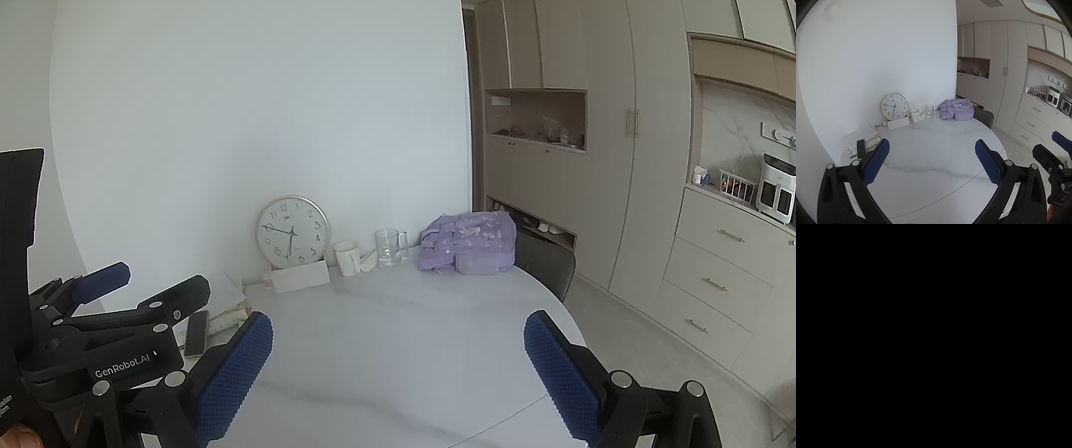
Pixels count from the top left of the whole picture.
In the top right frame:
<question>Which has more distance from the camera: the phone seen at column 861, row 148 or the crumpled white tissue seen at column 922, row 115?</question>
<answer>The crumpled white tissue is farther.</answer>
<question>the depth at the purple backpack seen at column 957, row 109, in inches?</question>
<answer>The depth is 40.2in.</answer>
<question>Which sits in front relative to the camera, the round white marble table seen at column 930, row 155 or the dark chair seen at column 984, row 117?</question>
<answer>That's the round white marble table.</answer>
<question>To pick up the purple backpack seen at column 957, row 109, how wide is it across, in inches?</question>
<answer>Approximately 13.3in.</answer>
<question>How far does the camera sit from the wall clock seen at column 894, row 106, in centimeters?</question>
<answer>Its depth is about 89.2cm.</answer>
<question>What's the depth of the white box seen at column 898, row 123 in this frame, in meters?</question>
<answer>It's roughly 0.882m from the lens.</answer>
